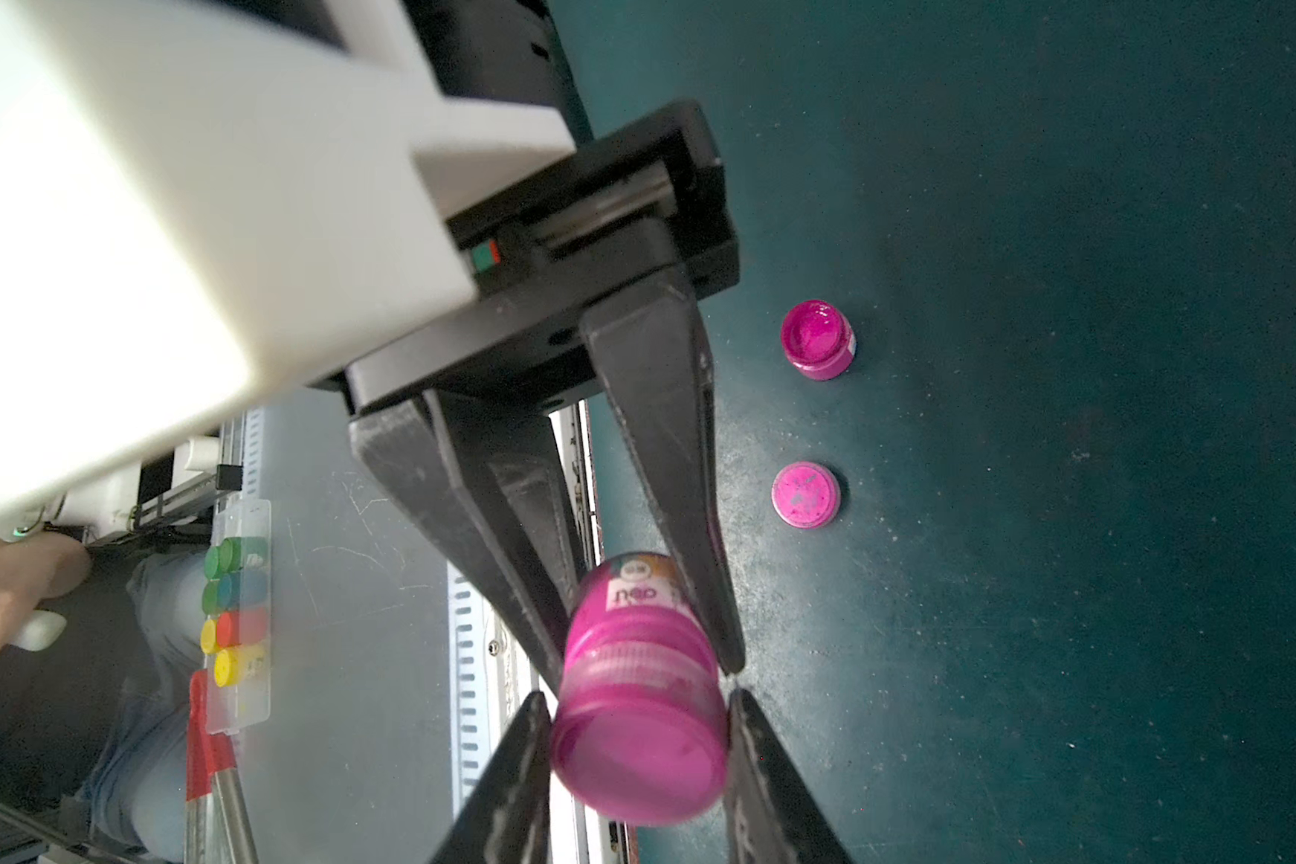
(1) How far off is the lid near x=804, y=485 from whoever took this picture?
Solution: 26.3 cm.
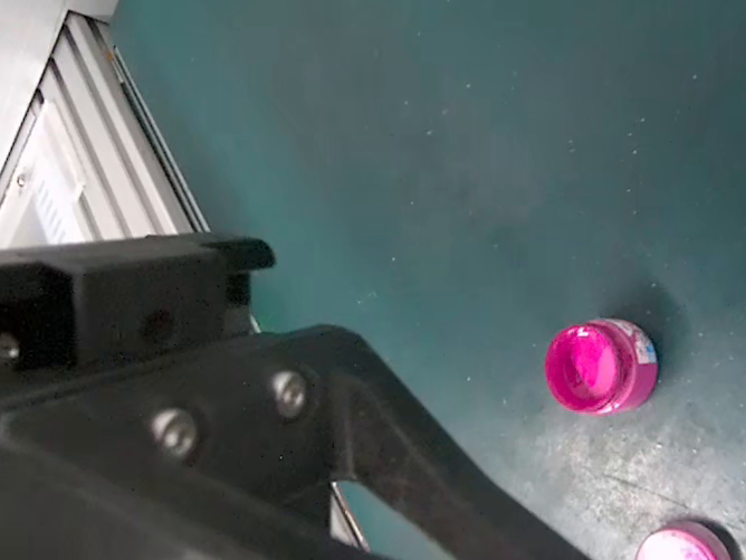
(2) How far off is the small pink plastic paint jar near x=603, y=360 from whoever took this picture?
Solution: 26.8 cm.
